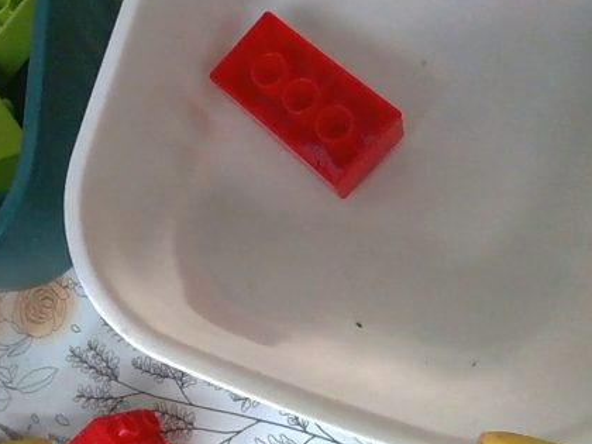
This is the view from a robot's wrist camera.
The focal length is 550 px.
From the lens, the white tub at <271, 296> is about 0.20 meters away.
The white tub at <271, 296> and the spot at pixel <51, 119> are 0.10 meters apart.
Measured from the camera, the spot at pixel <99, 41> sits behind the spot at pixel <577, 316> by 0.04 meters.
